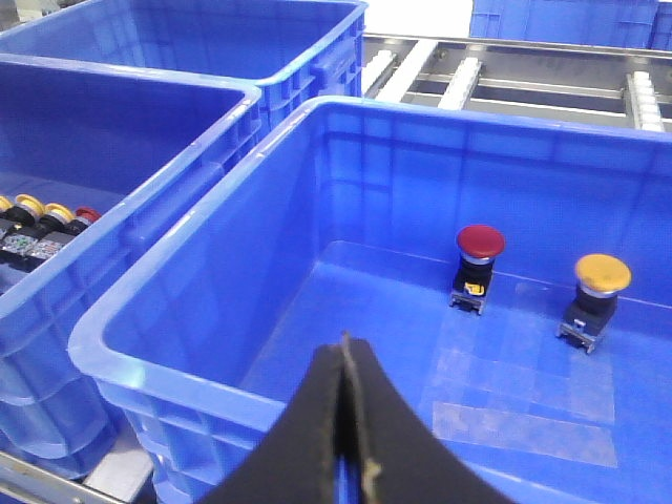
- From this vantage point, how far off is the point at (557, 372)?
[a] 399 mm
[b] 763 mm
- a
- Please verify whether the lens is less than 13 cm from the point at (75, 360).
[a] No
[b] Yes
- a
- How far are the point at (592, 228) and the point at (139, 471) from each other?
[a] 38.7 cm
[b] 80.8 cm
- a
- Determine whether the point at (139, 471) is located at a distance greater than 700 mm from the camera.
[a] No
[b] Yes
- a
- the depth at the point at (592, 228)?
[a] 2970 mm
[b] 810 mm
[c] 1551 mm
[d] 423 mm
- d
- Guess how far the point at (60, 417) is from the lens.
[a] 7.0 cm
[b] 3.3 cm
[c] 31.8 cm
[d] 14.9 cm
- c
